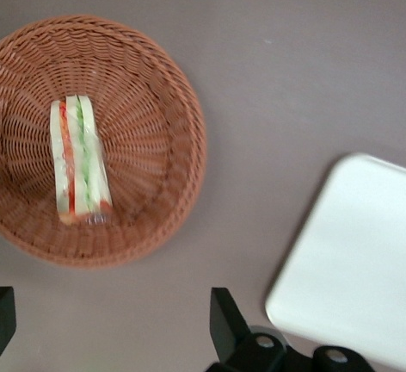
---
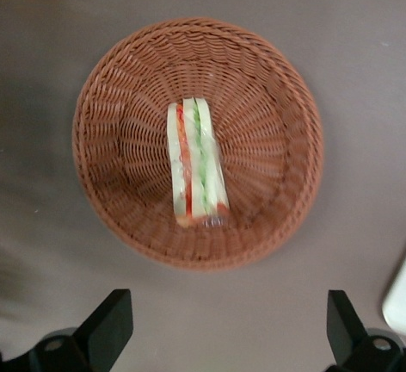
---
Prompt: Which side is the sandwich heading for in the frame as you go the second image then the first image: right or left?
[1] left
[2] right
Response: 1

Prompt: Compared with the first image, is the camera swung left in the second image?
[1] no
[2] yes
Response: 2

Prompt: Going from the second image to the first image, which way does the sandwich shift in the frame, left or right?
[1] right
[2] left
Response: 2

